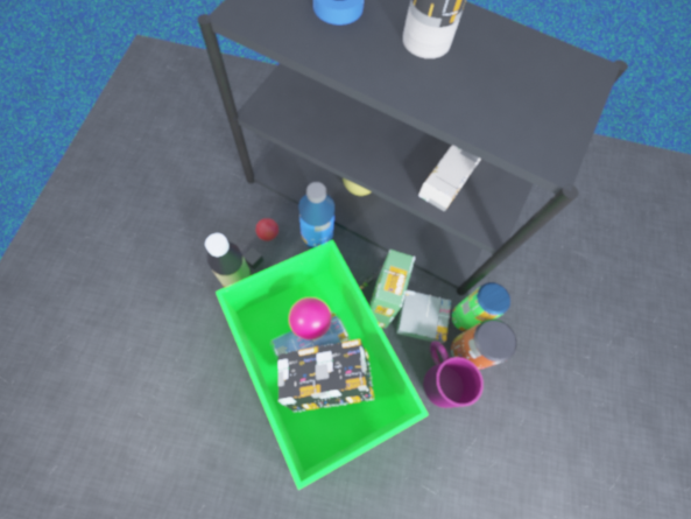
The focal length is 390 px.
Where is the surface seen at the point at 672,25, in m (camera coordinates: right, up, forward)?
(1.639, 1.170, 2.016)

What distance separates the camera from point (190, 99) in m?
0.890

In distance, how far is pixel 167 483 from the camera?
0.604m

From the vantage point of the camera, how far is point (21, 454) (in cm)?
60.7

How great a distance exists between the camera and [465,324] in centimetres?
68.8

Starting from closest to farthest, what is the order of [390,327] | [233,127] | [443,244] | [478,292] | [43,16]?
[478,292], [233,127], [390,327], [443,244], [43,16]

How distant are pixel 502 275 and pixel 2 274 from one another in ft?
3.068

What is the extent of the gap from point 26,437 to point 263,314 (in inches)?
16.36

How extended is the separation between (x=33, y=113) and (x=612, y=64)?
1963 mm

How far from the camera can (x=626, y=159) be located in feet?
2.946

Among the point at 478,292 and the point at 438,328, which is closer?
the point at 478,292

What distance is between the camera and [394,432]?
1.778 feet

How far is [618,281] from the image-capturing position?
2.565 ft

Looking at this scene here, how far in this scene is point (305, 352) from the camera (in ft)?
1.855

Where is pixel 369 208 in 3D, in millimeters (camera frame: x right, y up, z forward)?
(49, 103, 796)

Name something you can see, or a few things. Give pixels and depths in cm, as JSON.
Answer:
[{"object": "box", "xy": [390, 287], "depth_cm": 58.9}, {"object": "ball", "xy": [267, 229], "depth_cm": 73.5}, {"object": "can", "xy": [486, 343], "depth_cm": 59.5}]

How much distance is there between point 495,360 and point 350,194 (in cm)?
41.7

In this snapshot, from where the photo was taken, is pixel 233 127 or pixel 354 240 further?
pixel 354 240
